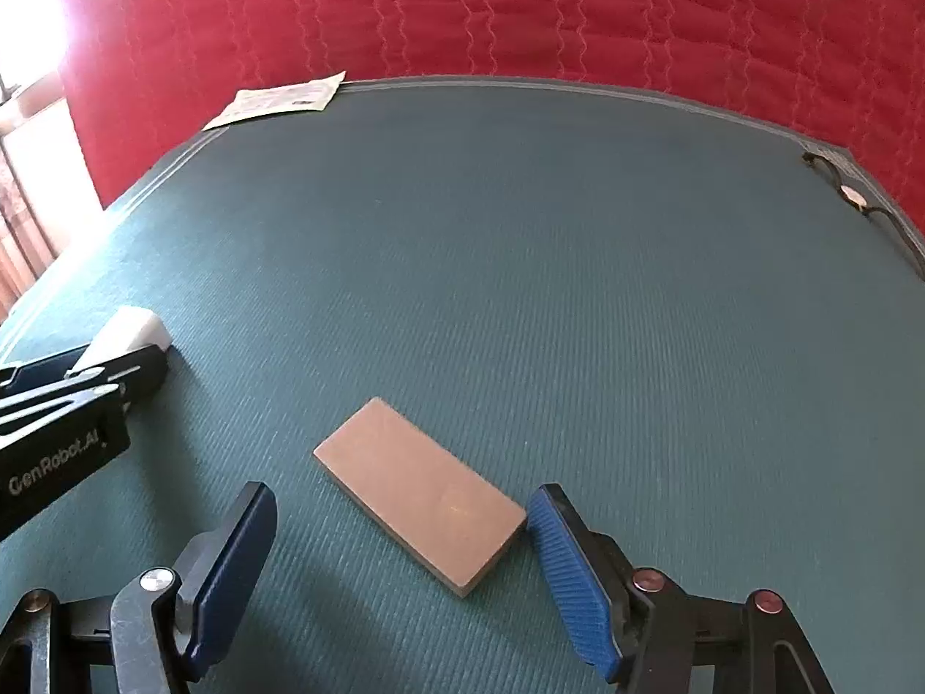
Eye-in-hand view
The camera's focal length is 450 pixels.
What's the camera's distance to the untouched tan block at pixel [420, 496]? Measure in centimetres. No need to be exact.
The depth is 12 cm.
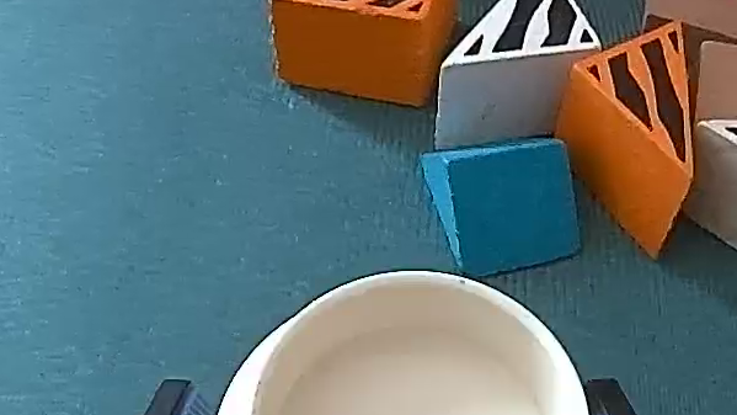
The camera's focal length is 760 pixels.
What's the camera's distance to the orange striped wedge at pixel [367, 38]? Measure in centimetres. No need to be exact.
The depth is 19 cm.
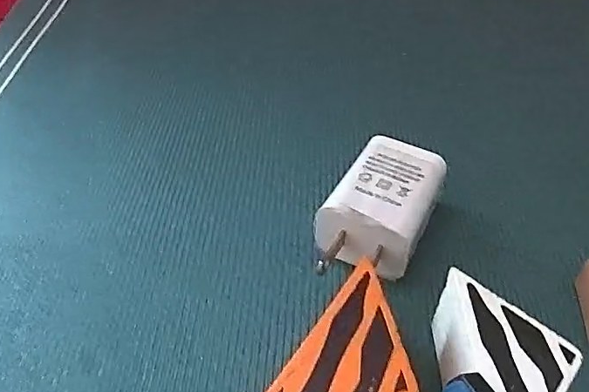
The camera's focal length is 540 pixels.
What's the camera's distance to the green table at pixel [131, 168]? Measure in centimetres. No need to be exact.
The depth is 21 cm.
